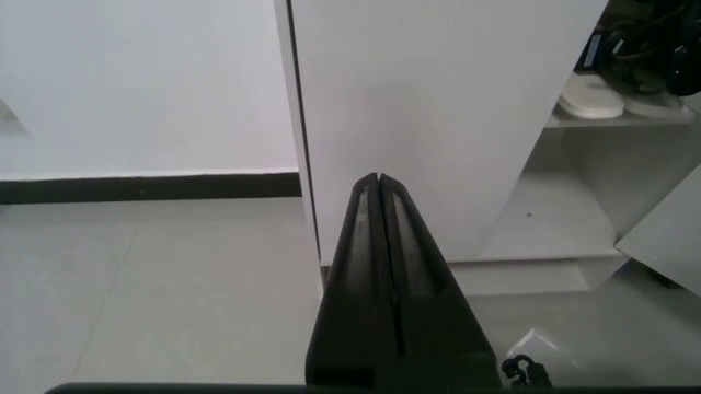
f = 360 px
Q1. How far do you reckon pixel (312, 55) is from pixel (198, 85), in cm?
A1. 35.7 cm

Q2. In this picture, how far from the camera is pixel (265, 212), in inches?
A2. 27.6 in

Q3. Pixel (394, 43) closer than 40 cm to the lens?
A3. yes

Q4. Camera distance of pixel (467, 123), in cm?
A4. 32.4 cm

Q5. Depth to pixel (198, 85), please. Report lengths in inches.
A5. 21.7 in

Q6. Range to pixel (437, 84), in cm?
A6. 29.3 cm

